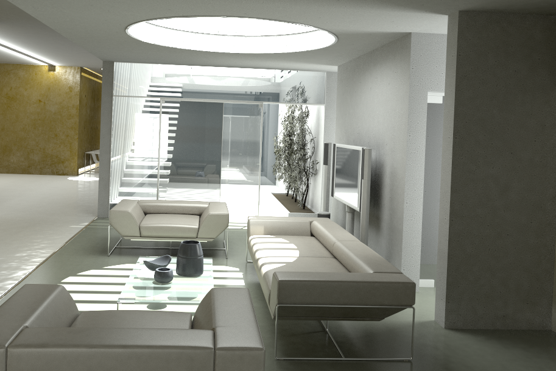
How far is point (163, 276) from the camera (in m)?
4.913
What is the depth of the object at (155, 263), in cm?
534.7
